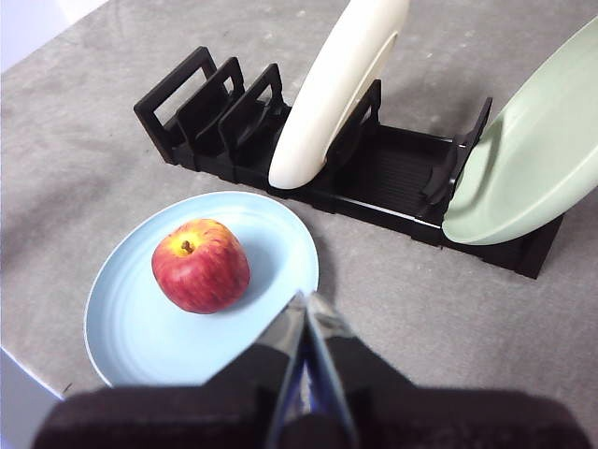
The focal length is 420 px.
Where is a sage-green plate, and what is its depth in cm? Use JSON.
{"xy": [533, 164], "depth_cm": 32.1}
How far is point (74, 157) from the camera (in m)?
0.524
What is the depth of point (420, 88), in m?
0.490
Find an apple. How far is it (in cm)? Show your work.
Position in the image: (200, 267)
Endpoints: (175, 229), (227, 306)
Apparent span = sqrt((227 - 175)**2 + (306 - 229)**2) = 93 px
Actual span ~ 7.3 cm
Depth = focal length * actual span / apparent span = 420 * 7.3 / 93 = 33.0 cm
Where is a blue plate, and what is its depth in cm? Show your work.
Position in the image: (142, 340)
Endpoints: (96, 369), (285, 208)
Apparent span = sqrt((285 - 96)**2 + (369 - 208)**2) = 248 px
Actual span ~ 19.8 cm
Depth = focal length * actual span / apparent span = 420 * 19.8 / 248 = 33.5 cm
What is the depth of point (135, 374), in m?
0.326
